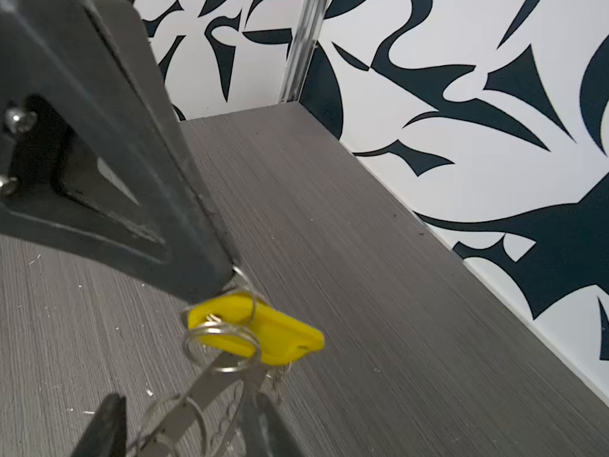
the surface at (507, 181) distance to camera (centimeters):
58.8
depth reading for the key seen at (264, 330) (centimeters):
11.0
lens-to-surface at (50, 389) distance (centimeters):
33.1
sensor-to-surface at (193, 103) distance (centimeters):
73.1
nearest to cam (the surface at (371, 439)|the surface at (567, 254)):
surface at (371, 439)
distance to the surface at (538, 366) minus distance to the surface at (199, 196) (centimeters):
44.8
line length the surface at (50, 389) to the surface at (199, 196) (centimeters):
35.3
